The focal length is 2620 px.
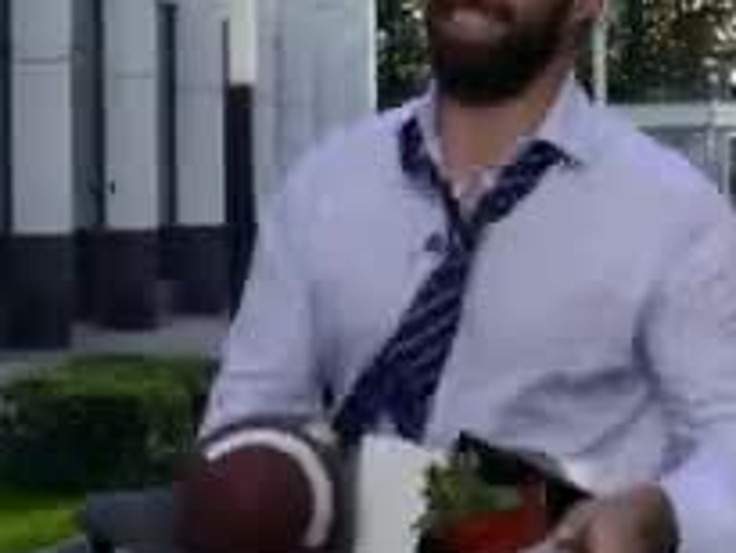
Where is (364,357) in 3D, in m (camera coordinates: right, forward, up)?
(0.00, 2.71, -0.08)

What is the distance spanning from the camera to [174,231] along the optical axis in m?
33.2

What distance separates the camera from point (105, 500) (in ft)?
8.77

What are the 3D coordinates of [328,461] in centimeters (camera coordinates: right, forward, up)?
(-4, 240, -17)

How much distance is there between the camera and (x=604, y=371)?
105 inches

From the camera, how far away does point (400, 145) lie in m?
2.75

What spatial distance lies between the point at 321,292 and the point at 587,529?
566 millimetres

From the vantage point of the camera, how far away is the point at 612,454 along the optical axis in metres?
2.70

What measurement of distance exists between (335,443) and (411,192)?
345 mm

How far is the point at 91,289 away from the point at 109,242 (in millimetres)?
622

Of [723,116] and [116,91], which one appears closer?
[116,91]

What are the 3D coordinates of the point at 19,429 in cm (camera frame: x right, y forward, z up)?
(-186, 1396, -82)

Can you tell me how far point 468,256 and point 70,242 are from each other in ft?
80.2

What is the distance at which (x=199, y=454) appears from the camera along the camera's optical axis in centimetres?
246

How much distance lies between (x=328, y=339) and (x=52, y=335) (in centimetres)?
2358

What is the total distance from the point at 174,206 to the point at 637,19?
47.8 meters

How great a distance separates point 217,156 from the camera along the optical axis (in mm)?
33458

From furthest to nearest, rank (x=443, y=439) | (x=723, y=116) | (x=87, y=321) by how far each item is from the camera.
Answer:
(x=723, y=116) > (x=87, y=321) > (x=443, y=439)

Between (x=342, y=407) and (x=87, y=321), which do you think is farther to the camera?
(x=87, y=321)

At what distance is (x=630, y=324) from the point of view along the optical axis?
2.63m

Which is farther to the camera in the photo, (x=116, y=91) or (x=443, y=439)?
(x=116, y=91)

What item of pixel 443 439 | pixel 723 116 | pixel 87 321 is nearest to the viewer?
pixel 443 439

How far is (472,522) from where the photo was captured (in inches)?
86.8
